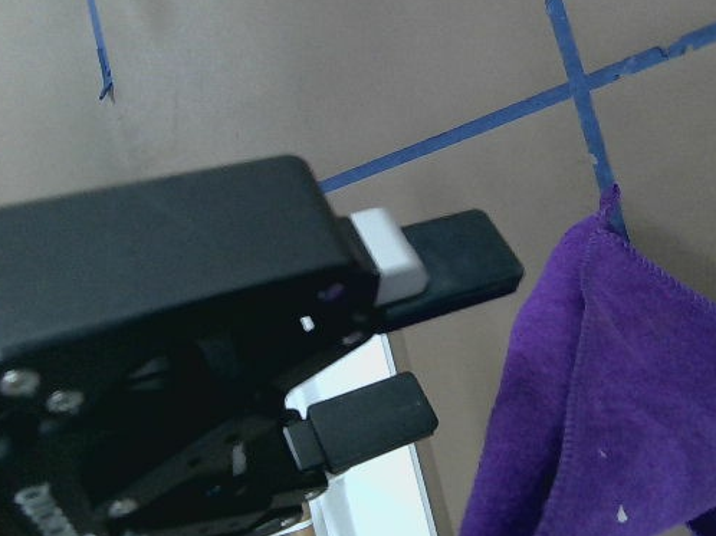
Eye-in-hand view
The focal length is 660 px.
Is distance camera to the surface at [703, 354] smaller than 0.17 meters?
No.

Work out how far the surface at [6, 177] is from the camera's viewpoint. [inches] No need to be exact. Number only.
29

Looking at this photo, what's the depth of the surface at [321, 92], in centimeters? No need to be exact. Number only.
50

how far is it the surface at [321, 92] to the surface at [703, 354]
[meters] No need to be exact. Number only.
0.32

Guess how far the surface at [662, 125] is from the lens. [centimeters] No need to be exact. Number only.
37

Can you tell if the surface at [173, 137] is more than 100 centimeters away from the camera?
No.

